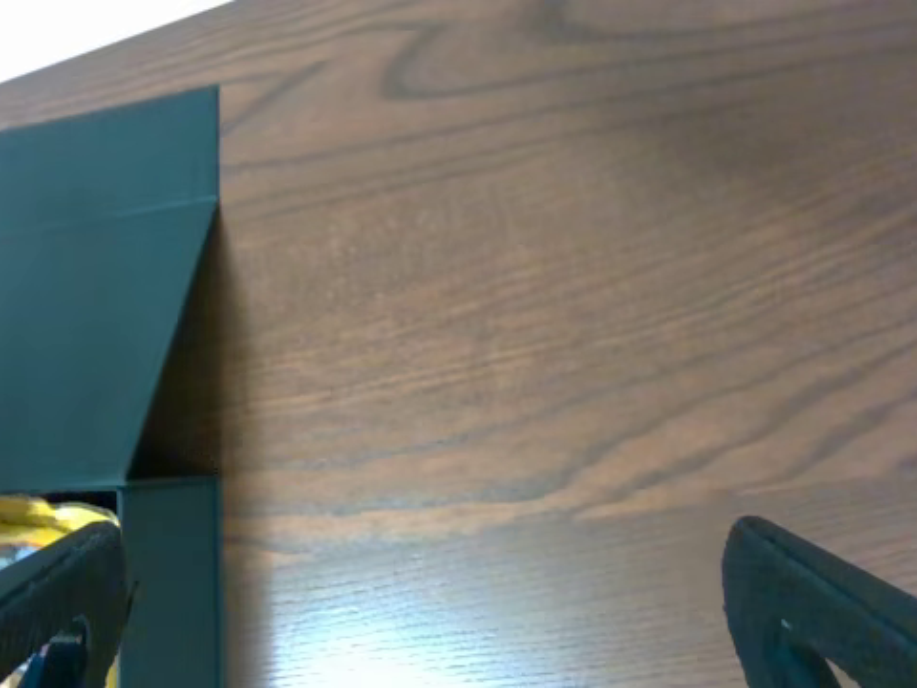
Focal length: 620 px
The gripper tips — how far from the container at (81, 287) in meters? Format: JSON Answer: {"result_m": 0.337}
